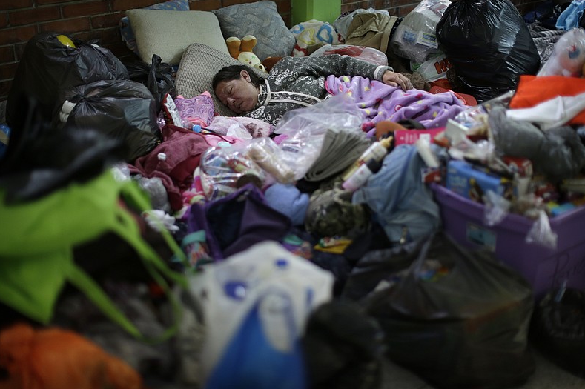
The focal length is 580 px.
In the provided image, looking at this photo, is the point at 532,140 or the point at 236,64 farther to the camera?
the point at 236,64

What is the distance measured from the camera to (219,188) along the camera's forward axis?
2372 millimetres

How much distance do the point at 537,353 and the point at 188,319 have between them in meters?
1.23

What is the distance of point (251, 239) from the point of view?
207 centimetres

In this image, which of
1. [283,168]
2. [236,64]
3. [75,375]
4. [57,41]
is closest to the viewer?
[75,375]

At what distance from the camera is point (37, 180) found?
1328mm

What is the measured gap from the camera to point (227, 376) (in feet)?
4.11

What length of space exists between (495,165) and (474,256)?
321mm

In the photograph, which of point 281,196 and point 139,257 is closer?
point 139,257

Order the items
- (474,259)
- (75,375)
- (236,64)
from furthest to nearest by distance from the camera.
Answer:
1. (236,64)
2. (474,259)
3. (75,375)

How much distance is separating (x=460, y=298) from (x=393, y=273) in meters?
0.24

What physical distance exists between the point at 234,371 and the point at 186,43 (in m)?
2.72

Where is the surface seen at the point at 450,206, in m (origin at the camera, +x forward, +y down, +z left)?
(1.96, 0.04, -0.54)

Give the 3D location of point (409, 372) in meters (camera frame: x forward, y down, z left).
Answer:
(1.88, 0.58, -0.38)

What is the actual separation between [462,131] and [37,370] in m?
1.52

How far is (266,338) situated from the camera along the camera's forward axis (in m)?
1.27

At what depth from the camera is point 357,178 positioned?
217cm

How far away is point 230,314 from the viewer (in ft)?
4.41

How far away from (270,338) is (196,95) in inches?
88.7

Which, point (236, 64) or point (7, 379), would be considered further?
point (236, 64)

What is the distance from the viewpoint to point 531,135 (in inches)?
73.3

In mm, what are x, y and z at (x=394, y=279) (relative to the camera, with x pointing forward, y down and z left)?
(1820, 270, -322)

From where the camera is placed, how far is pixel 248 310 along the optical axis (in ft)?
4.26
